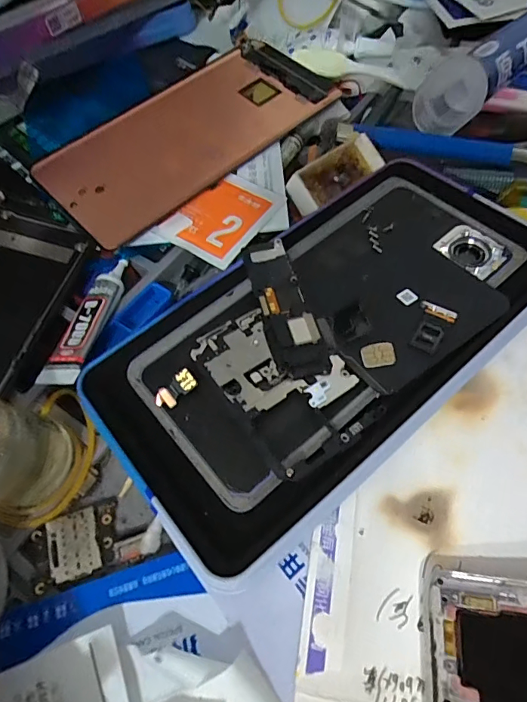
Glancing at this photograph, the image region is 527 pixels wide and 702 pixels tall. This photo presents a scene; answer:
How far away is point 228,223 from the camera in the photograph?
204 millimetres

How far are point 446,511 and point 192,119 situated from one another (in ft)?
0.717

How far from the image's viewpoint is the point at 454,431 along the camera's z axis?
16.1 cm

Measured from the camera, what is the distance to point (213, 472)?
15.2 cm

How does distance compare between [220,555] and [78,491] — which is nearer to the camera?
[220,555]

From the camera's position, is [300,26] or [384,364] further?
[300,26]

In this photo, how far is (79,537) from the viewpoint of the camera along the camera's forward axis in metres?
0.155

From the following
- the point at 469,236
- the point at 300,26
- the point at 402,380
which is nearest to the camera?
the point at 402,380

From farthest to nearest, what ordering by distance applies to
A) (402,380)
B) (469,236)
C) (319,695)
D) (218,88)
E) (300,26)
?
(300,26)
(218,88)
(469,236)
(402,380)
(319,695)

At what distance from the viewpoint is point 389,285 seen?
7.23 inches

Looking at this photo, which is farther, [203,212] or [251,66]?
[251,66]

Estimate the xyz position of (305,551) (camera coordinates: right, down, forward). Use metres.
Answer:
(0.014, 0.066, 0.146)

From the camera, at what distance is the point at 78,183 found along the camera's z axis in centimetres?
21.6

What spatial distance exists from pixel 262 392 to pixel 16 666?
112 millimetres

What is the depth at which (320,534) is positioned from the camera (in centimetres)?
14.6

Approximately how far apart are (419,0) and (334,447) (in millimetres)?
284

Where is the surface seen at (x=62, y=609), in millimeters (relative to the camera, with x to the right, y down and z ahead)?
(-66, 84, 144)

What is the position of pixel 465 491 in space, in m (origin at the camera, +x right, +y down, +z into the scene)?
(0.069, 0.048, 0.152)

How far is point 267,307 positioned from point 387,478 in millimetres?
78

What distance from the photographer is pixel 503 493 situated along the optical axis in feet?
0.493

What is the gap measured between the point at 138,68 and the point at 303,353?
8.74 inches

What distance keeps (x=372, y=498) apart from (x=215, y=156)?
177 mm

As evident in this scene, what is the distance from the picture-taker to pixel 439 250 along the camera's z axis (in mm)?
194
